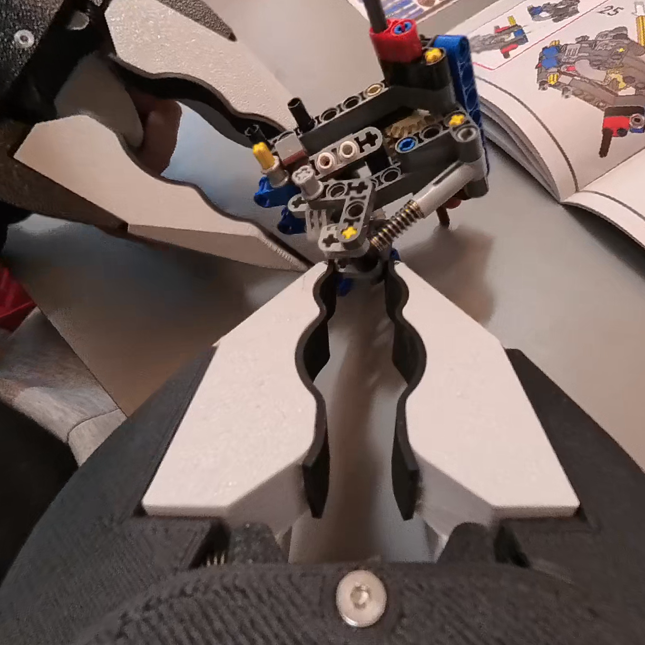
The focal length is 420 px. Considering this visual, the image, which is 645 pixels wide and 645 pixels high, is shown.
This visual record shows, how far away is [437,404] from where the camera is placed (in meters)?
0.079

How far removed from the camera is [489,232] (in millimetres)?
175

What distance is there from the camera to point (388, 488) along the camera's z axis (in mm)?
150

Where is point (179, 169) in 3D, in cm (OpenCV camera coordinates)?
(-8.5, -9.5, 26.6)

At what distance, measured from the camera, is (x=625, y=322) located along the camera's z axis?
0.142 metres

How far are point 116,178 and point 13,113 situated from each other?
4.1cm

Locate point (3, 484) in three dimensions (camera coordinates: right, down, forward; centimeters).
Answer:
(-15.6, 7.9, 23.2)

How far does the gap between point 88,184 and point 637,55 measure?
0.218 m

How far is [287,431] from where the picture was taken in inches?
3.01

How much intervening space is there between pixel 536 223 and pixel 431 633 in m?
0.163

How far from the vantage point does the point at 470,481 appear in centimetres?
6.6

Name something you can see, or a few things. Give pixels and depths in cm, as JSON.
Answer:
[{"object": "worktop", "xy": [622, 344], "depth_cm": 13.9}]

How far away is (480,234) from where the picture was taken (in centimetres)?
17.6

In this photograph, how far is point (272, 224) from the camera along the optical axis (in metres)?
0.220
